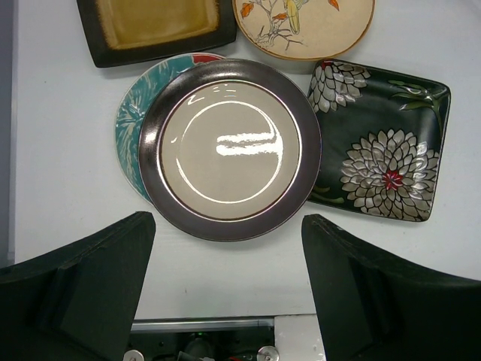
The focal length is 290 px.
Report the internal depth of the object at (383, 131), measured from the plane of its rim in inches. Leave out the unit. 0.7
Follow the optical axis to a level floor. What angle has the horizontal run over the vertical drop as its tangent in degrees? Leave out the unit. 3
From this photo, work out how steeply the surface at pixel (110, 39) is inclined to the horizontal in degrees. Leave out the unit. 25
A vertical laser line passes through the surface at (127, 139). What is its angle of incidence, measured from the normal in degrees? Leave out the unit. 21
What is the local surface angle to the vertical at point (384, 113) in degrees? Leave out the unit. 84
